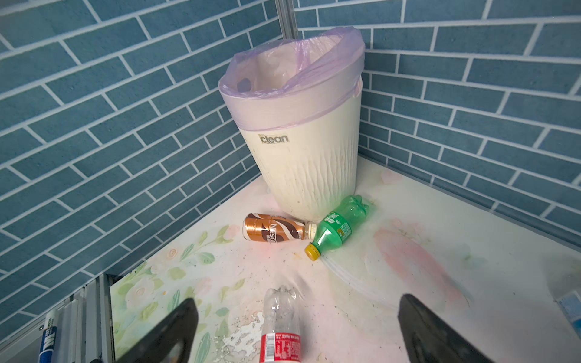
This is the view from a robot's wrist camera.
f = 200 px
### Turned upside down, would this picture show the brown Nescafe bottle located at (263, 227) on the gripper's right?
yes

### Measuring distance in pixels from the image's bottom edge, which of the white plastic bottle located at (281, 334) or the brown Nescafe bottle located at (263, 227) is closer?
the white plastic bottle

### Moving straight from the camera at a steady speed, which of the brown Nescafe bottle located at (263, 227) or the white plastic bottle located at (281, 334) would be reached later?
the brown Nescafe bottle

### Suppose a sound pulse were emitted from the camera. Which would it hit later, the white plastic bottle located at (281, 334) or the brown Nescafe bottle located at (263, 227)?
the brown Nescafe bottle

